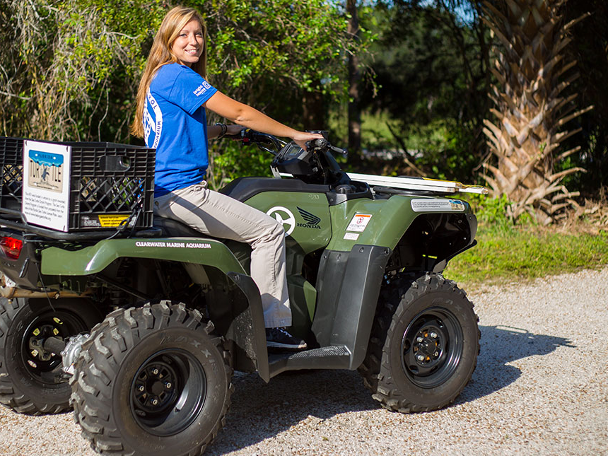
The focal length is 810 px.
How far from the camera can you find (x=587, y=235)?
401 inches

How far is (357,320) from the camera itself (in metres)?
4.35

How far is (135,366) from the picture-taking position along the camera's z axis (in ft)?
12.0

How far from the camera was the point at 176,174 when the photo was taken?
405cm

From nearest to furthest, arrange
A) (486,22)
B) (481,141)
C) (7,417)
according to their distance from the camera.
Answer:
(7,417) < (486,22) < (481,141)

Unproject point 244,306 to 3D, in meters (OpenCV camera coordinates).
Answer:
(-0.29, 0.39, 4.01)

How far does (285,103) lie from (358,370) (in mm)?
9639

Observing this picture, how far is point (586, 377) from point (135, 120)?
10.7ft

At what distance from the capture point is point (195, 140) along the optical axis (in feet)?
13.5

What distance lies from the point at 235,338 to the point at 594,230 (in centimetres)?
741

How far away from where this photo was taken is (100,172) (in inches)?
135

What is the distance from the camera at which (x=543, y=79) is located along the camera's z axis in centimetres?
1037

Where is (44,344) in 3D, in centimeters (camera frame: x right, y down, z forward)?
(-141, 63, 431)

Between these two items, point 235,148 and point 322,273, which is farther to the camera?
point 235,148

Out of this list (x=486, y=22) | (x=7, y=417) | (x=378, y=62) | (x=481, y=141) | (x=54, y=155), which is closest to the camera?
(x=54, y=155)

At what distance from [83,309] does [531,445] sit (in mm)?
2505

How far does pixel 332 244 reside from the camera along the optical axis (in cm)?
460

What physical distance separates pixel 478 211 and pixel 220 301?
747cm

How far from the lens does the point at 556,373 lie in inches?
213

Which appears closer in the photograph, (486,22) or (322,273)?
(322,273)

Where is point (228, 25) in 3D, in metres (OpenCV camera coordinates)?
(-0.88, -2.33, 9.28)

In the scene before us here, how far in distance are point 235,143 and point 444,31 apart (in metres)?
6.71
